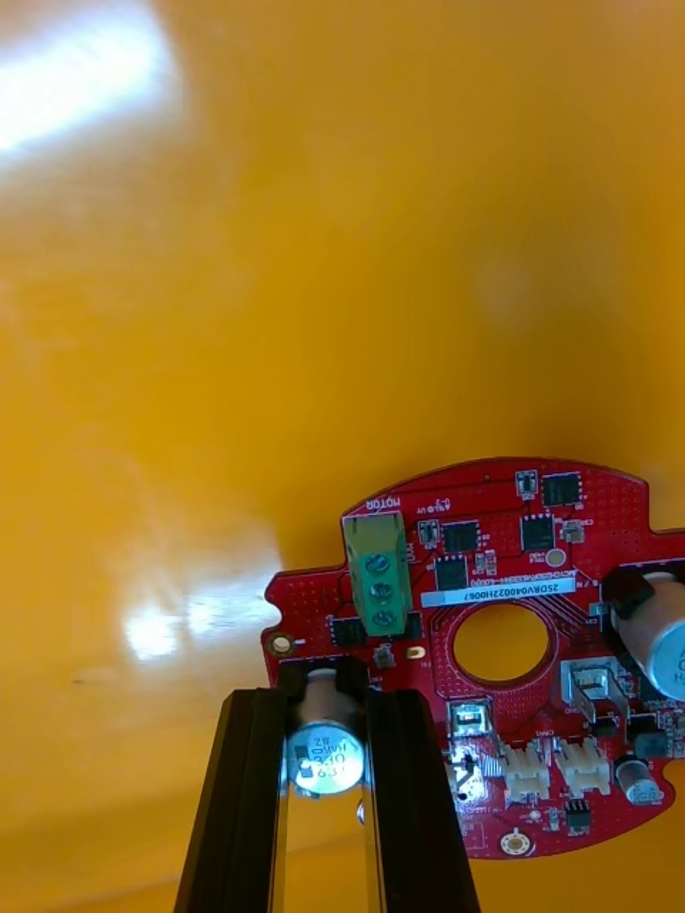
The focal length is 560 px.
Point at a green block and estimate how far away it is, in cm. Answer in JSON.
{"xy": [377, 552], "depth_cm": 10.0}
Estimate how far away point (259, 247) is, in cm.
10.4
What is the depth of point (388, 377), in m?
0.12
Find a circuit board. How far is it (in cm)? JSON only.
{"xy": [545, 759], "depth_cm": 11.7}
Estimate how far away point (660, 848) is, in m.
0.16
